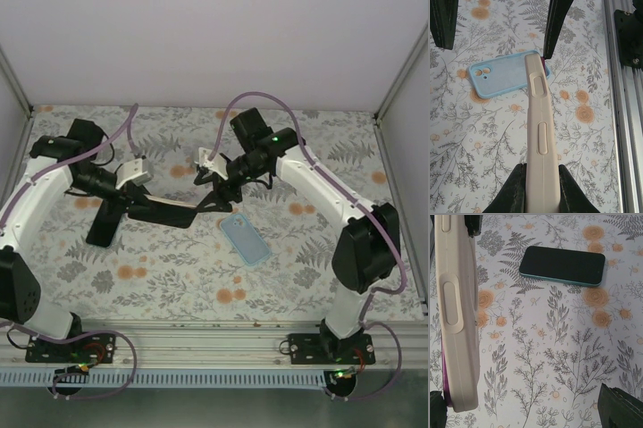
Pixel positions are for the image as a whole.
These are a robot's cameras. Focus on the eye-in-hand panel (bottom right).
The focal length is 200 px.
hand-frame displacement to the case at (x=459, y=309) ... Left: 3 cm, up: 4 cm, forward: 1 cm
